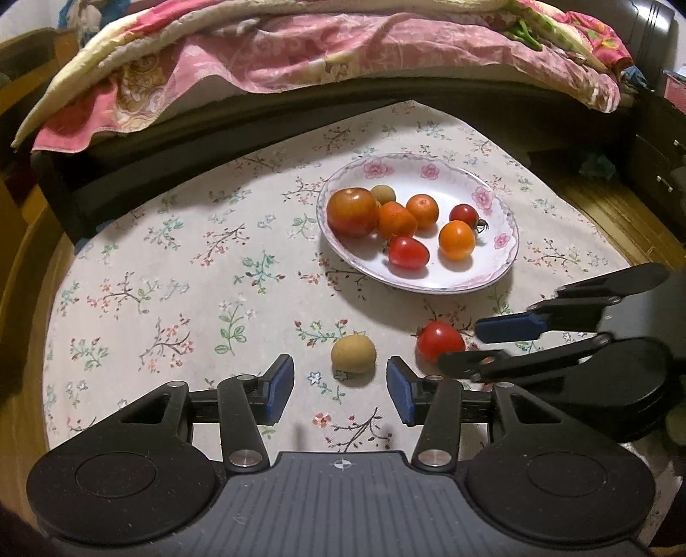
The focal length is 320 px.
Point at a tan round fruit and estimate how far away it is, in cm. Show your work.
Location: (354, 354)
Edges: (330, 354), (376, 354)
Apparent span = 376 − 330 = 46 px
Real span ≈ 3.0 cm
Distance = focal length × real span ÷ apparent span = 320 × 3.0 ÷ 46 = 20.9 cm
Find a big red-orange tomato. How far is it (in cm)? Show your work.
Location: (353, 212)
Edges: (326, 212), (378, 212)
Apparent span = 378 − 326 = 52 px
Real span ≈ 4.2 cm
Distance = focal length × real span ÷ apparent span = 320 × 4.2 ÷ 52 = 25.8 cm
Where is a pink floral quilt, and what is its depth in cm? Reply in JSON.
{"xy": [300, 47], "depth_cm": 29.8}
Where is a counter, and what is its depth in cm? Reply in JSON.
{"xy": [172, 266], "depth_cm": 27.0}
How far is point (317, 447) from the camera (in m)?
0.186
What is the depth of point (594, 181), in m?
0.947
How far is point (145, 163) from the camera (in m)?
0.298
